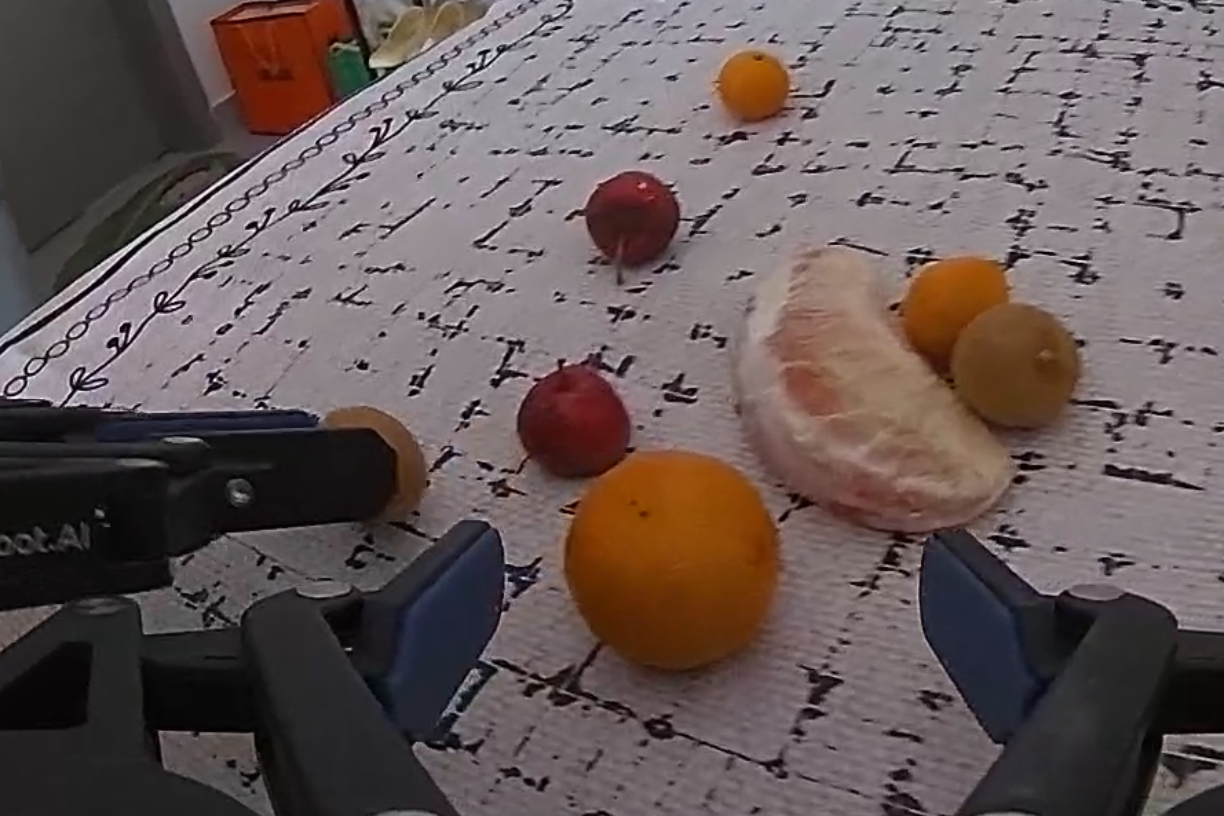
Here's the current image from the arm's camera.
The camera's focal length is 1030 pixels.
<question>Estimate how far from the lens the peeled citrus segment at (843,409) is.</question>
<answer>8.0 inches</answer>
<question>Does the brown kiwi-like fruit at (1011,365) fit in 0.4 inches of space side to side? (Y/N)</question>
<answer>N</answer>
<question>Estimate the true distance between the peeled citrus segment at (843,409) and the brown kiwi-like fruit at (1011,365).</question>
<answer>1.4 inches</answer>
